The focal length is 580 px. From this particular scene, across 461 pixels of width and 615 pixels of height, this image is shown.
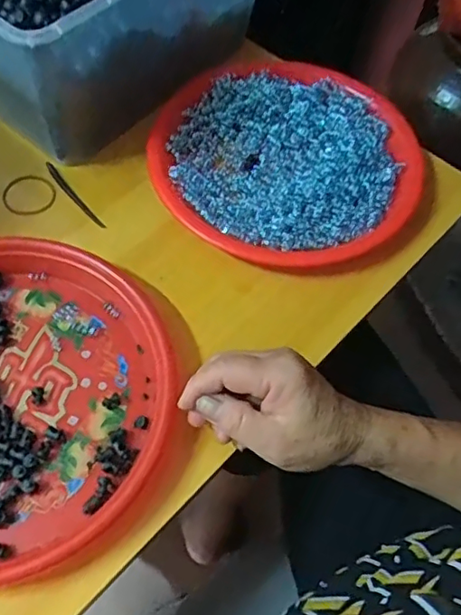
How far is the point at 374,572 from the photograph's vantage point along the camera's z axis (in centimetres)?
36.0

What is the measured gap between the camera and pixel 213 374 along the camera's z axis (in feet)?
1.16

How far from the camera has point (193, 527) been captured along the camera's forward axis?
76.5 centimetres

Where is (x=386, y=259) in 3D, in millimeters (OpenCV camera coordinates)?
(126, -39, 480)

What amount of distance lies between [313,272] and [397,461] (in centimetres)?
16.4

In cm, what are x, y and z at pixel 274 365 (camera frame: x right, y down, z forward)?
(2.6, 3.5, 35.0)

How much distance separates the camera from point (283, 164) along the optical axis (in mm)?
513

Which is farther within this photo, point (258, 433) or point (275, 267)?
point (275, 267)

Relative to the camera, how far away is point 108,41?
44.8cm

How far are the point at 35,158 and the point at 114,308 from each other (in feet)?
0.58

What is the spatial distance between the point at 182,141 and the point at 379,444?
30.6 cm

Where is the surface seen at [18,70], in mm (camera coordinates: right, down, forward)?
(-154, -172, 425)

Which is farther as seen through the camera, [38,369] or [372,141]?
[372,141]

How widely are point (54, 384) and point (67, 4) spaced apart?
29.1 centimetres

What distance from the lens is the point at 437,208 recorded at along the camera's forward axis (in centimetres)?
51.5

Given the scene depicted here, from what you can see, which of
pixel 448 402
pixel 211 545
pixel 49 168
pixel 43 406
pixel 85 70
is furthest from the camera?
pixel 448 402

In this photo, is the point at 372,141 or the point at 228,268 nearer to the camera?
the point at 228,268

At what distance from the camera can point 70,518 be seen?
36.1 centimetres

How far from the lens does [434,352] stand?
1.02 m

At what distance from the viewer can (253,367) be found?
0.35m

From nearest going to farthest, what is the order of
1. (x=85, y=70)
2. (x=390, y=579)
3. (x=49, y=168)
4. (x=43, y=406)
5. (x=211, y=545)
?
(x=390, y=579) → (x=43, y=406) → (x=85, y=70) → (x=49, y=168) → (x=211, y=545)

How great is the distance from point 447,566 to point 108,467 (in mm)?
209

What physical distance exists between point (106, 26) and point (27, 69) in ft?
0.23
